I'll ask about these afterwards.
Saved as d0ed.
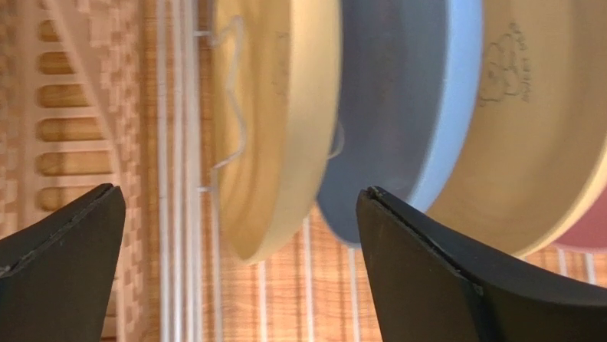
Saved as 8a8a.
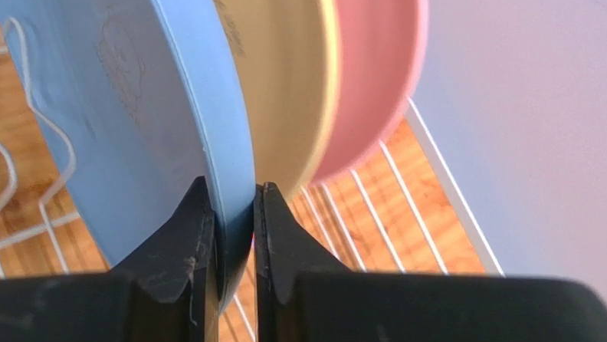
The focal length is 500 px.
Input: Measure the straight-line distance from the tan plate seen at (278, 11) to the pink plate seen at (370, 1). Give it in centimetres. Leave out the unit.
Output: 6.0
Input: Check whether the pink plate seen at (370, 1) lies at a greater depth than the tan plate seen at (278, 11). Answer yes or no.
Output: yes
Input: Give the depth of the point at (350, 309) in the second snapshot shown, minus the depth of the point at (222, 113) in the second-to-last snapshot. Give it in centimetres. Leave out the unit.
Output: -28.7
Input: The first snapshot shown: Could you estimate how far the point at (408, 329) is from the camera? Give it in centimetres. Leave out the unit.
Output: 11.0
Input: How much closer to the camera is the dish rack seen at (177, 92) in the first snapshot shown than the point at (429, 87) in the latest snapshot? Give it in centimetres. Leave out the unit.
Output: 19.0
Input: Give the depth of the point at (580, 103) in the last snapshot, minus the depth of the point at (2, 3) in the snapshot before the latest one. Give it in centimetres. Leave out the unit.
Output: 17.1
